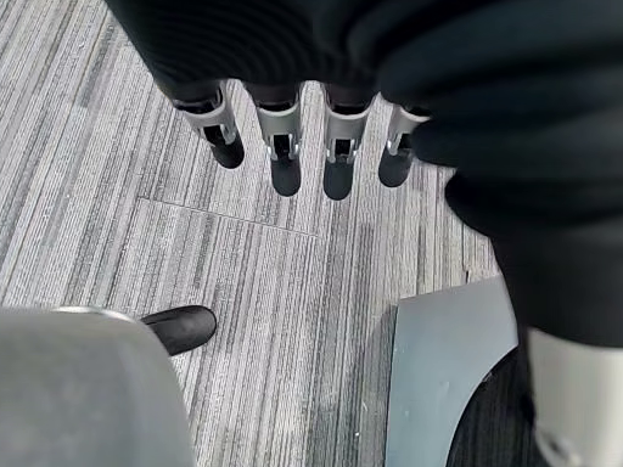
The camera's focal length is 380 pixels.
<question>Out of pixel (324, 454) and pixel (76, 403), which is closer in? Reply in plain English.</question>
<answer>It's pixel (76, 403).</answer>
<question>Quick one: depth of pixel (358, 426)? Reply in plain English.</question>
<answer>602 mm.</answer>
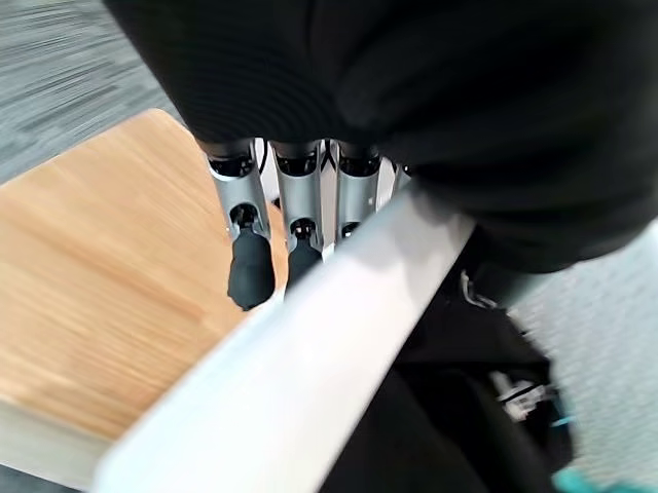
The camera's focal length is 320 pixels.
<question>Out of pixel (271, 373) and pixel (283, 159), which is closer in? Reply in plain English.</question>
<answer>It's pixel (271, 373).</answer>
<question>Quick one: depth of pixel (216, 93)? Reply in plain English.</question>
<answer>66 mm.</answer>
